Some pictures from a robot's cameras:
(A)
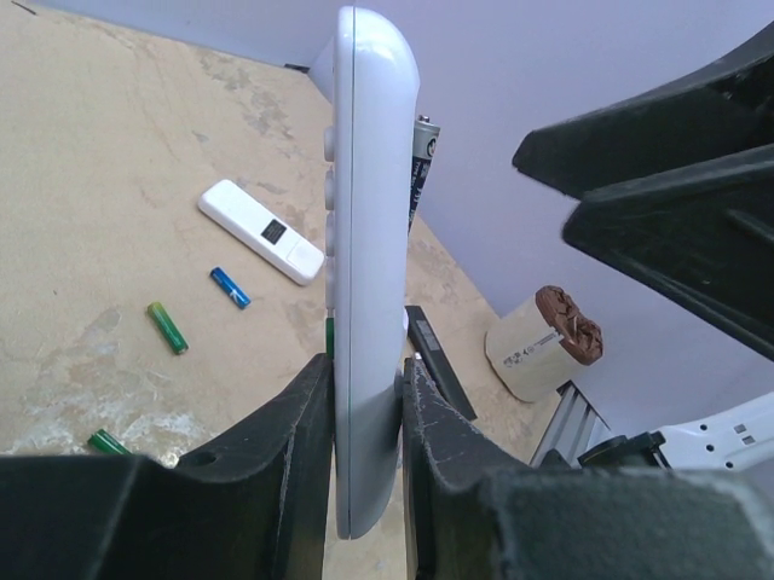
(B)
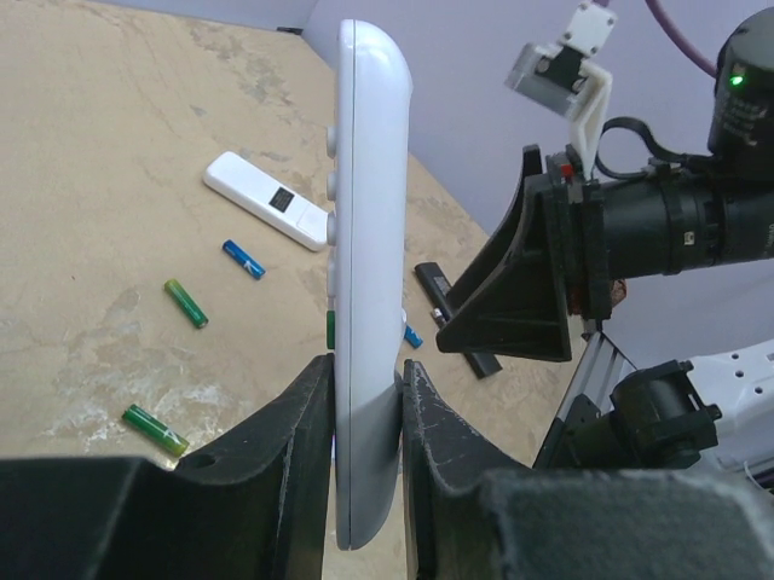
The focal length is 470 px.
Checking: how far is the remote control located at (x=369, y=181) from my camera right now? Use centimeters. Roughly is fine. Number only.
11
